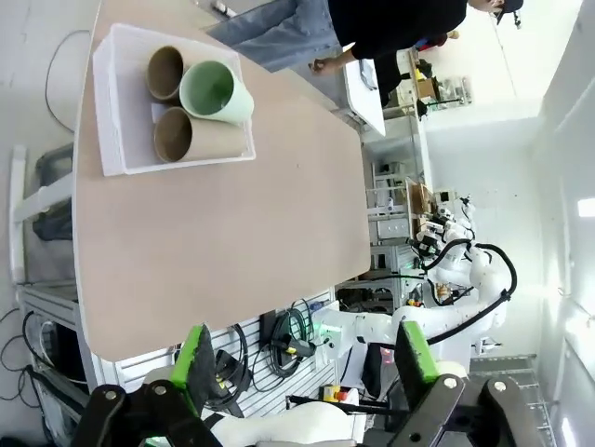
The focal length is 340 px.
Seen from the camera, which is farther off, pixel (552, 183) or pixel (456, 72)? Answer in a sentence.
Pixel (456, 72) is farther.
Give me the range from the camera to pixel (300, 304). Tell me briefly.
3.7 ft or so.
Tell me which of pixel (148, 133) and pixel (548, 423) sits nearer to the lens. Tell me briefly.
Pixel (148, 133), it seems.
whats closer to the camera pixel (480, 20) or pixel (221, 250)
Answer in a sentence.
Pixel (221, 250) is in front.
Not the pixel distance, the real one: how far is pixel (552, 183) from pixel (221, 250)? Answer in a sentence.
My estimate is 14.5 ft.
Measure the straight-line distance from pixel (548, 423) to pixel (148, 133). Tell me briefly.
Approximately 17.1 ft.
